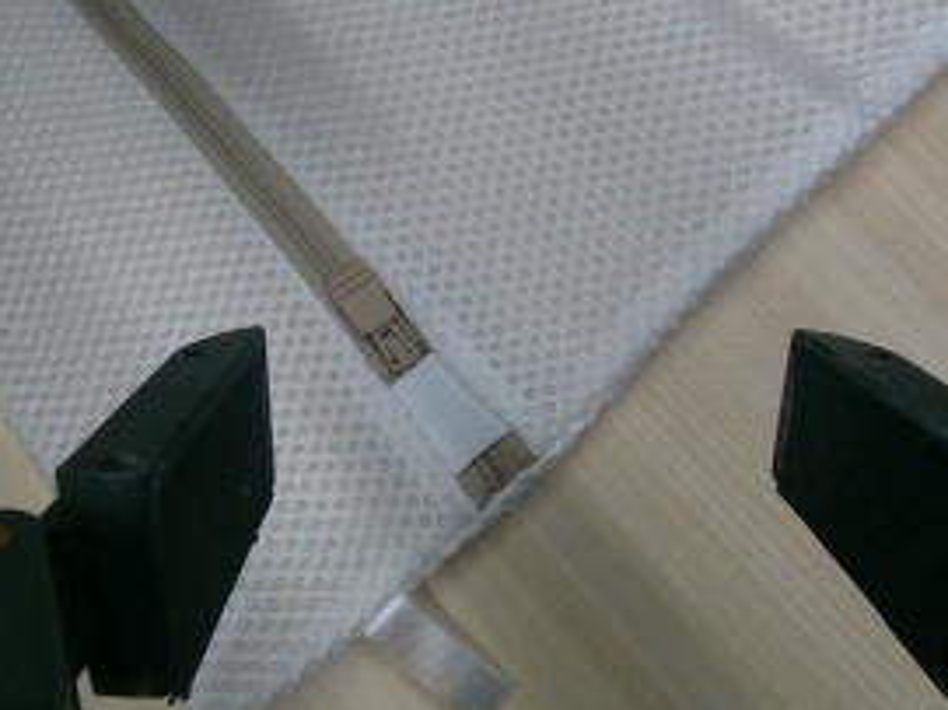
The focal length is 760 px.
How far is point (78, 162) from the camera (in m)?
0.19
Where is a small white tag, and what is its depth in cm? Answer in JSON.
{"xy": [439, 662], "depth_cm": 15.7}
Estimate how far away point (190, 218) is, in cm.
18.6
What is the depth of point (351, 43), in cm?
19.3
